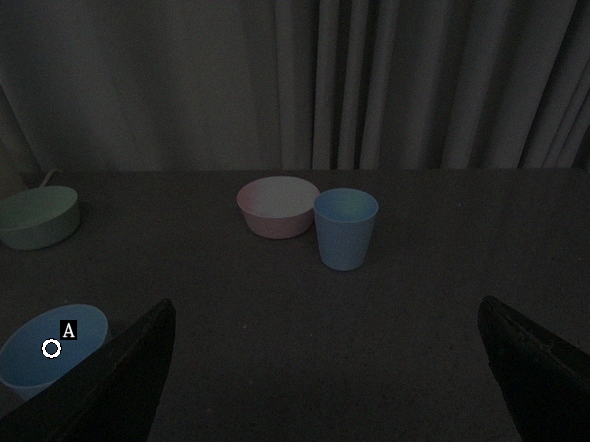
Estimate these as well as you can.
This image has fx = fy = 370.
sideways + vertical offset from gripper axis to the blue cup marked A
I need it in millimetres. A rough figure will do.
221 left / 182 down
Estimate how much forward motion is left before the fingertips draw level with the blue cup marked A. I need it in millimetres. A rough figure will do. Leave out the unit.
144
